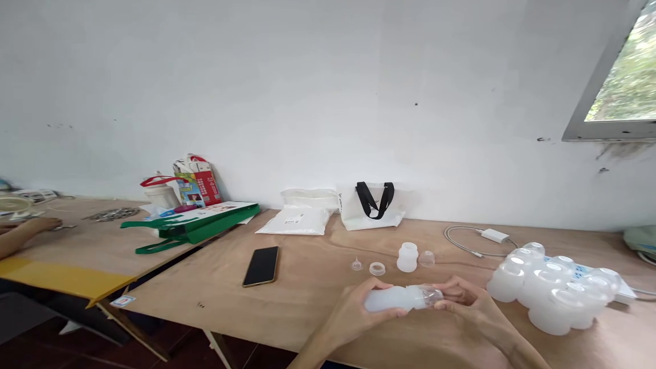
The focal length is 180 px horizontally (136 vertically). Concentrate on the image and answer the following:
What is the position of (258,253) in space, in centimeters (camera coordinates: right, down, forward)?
(-22.3, 29.8, 60.0)

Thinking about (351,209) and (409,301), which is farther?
(351,209)

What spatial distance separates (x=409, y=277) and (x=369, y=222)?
0.28 metres

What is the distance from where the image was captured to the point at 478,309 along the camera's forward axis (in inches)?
9.95

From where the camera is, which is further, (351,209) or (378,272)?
(351,209)

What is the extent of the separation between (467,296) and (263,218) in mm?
818

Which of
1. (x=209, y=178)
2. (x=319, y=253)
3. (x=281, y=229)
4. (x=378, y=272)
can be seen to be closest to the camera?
(x=378, y=272)

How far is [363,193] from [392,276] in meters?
0.32

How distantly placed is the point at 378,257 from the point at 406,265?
95 millimetres

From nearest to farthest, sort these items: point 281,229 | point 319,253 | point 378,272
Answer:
point 378,272
point 319,253
point 281,229

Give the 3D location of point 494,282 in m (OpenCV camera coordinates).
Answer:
(0.374, 0.290, 0.355)

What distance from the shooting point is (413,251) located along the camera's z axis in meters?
0.45

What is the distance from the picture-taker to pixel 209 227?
745 millimetres

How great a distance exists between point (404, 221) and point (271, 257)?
541 mm

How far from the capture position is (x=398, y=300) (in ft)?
0.93

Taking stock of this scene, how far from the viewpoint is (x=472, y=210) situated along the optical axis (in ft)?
2.26

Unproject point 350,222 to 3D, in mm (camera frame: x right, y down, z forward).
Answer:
(92, 198, 706)

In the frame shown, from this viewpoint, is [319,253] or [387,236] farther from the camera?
[387,236]

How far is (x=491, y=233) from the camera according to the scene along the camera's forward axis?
58.8 centimetres

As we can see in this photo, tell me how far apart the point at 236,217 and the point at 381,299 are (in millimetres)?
747

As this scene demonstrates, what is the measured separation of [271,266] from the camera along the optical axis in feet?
1.76

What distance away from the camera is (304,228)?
689mm

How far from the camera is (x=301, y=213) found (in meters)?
0.80
